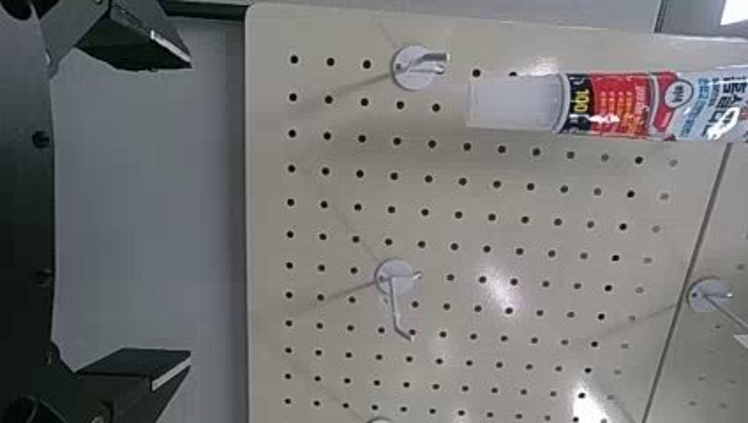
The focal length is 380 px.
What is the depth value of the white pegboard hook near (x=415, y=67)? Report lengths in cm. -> approx. 29.8 centimeters
